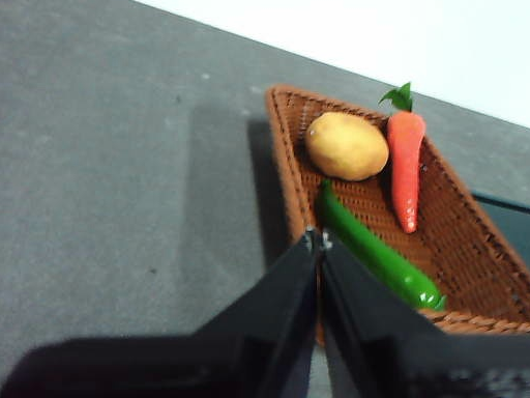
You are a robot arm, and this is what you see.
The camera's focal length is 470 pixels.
how much further does the gripper need to advance to be level with the pepper at (378, 252)
(1) 33 cm
(2) 19 cm

(2)

whats the distance gripper tips -> the potato at (347, 146)
(1) 71 cm
(2) 31 cm
(3) 47 cm
(4) 107 cm

(2)

Checking alignment with the pepper at (378, 252): does the arm go left or right?
(1) right
(2) left

(1)

